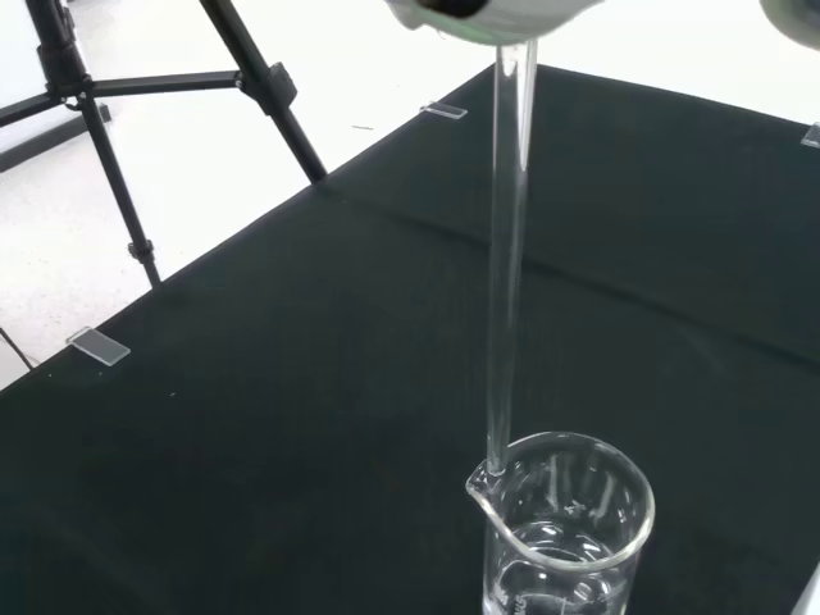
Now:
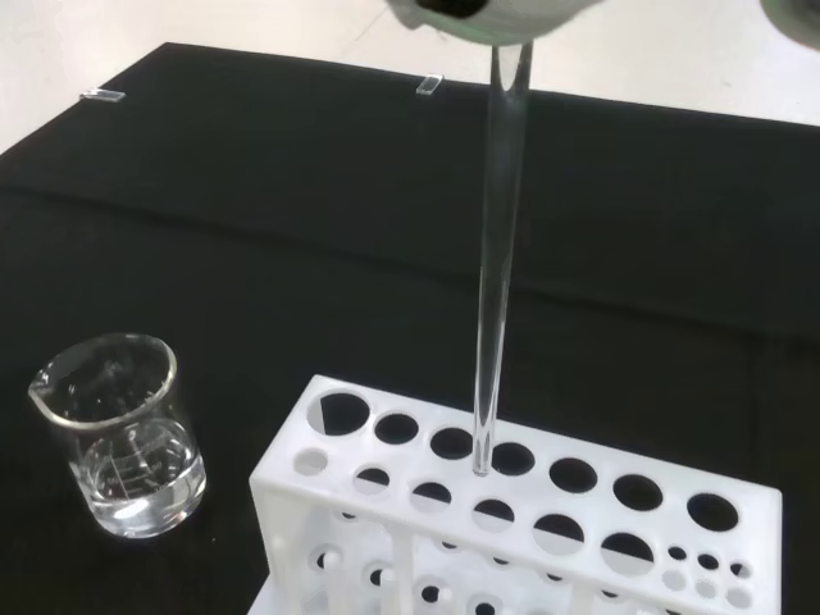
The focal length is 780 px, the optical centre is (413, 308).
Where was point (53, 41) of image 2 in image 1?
[325, 38]
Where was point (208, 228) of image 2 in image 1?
[574, 280]
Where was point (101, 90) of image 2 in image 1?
[443, 104]
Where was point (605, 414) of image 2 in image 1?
out of view
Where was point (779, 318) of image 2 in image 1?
out of view
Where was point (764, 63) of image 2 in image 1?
out of view
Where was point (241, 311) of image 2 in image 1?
[627, 393]
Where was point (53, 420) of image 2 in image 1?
[510, 541]
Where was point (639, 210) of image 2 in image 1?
out of view
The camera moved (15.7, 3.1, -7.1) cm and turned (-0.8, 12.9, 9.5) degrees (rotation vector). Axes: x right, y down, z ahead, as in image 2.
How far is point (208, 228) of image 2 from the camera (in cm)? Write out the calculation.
Match in image 1: (574, 280)
Lens distortion: small
Corrected for the turn = (574, 280) rotated by (0.8, -12.9, -9.5) degrees = (389, 258)
Shift in x = 389 - 208 = 181 px
Pixels from centre = 389 - 413 = -24 px
Depth = (focal length × move right - pixels from centre × move ahead) / shift = (780 × 15.7 - (-24) × (-7.1)) / 181 = (12246 - 170.4) / 181 = 12075.6 / 181 = 66.7 cm
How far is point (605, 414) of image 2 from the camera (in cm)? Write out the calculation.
Match in image 1: out of view, so can't triangulate
Depth by eye ≈ 50.1 cm
